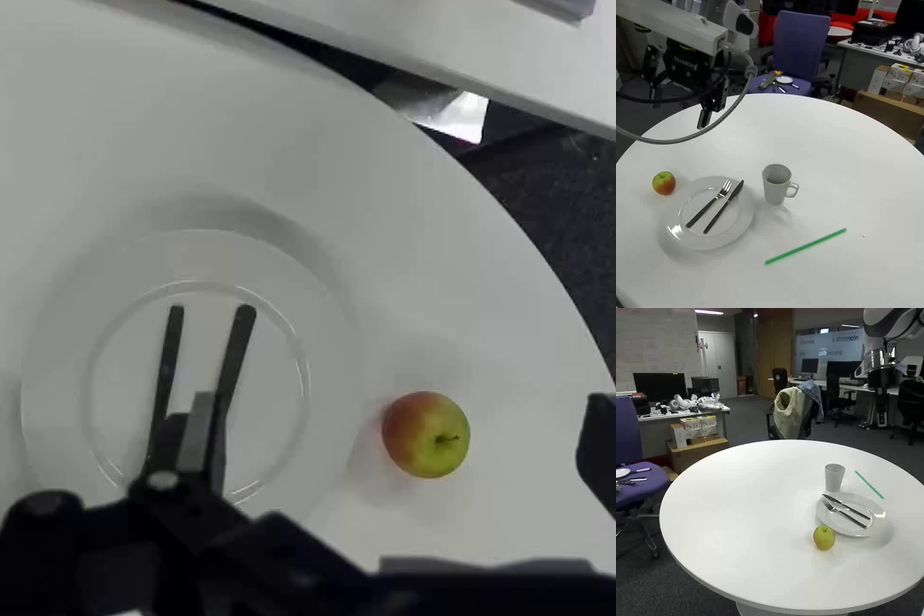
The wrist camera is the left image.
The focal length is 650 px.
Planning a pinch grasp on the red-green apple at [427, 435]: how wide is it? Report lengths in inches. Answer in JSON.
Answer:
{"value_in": 2.7}
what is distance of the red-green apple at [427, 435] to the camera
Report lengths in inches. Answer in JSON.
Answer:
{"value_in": 19.6}
